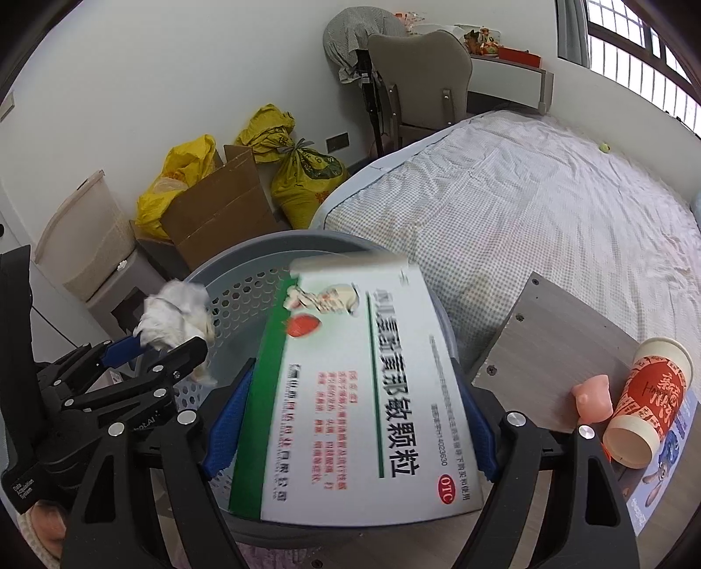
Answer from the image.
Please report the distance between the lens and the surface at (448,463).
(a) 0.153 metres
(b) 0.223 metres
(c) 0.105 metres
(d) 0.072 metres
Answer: d
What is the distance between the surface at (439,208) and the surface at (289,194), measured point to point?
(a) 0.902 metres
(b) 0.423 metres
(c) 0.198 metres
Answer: a
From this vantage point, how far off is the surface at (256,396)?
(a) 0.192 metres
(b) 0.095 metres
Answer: b
